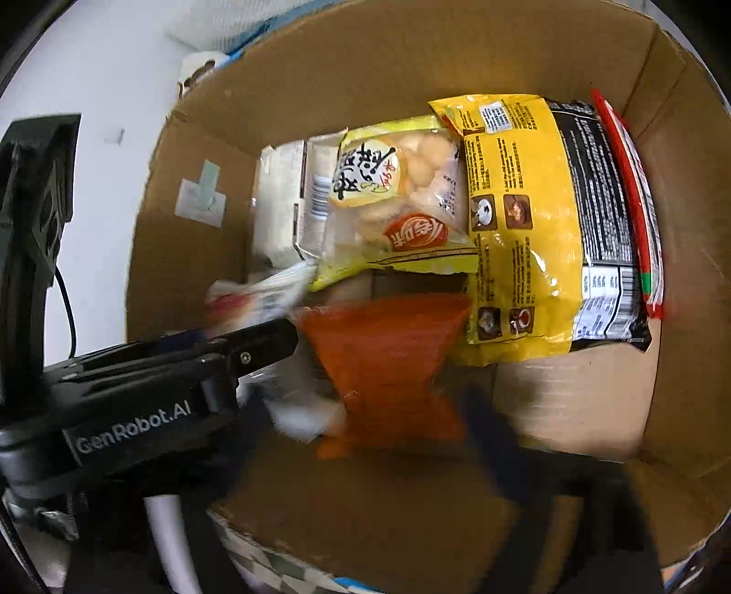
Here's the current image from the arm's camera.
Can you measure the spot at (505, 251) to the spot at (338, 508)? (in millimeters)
146 millimeters
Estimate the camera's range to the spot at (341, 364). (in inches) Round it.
5 inches
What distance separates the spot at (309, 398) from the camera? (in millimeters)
167 millimeters
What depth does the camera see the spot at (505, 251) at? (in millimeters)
120 millimeters
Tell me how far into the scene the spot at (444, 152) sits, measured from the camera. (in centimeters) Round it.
15 centimeters
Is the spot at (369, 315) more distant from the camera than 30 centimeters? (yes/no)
no
